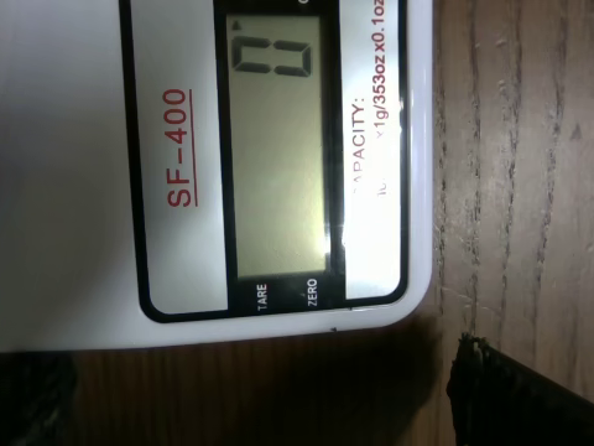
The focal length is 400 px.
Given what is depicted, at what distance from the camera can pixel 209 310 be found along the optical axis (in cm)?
8.0

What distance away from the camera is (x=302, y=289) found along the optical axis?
0.08m

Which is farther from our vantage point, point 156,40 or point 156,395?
point 156,395

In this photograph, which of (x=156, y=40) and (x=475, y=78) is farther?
(x=475, y=78)

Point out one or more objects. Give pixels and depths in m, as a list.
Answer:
- display [282,148]: 0.081 m

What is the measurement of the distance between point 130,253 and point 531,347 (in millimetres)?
104

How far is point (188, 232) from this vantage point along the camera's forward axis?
78 mm

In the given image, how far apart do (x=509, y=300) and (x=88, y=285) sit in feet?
0.33

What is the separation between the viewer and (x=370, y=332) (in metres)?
0.10

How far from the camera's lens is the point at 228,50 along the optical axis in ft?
0.25

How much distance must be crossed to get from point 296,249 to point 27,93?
0.193 feet

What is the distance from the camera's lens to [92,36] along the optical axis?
7.1cm

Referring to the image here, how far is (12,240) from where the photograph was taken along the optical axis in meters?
0.07

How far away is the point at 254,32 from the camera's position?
7.8 cm

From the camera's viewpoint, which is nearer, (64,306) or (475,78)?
(64,306)

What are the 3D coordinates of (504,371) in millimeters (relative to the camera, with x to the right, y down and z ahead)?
(40, 29, 80)

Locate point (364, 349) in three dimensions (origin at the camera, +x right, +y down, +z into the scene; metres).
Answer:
(0.017, 0.033, 0.106)
